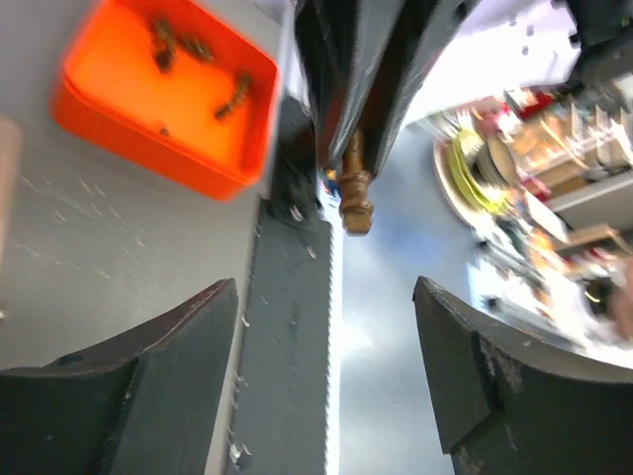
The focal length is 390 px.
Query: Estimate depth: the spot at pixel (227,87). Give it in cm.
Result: 48.1 centimetres.
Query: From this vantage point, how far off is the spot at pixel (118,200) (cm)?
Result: 34.8 centimetres.
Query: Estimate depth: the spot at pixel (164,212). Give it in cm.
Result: 37.5 centimetres.
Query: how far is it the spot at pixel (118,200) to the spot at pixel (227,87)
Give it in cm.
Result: 21.4 centimetres.
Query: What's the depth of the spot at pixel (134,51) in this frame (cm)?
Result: 40.7 centimetres.
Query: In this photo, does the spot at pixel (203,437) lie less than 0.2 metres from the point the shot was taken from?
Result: Yes.
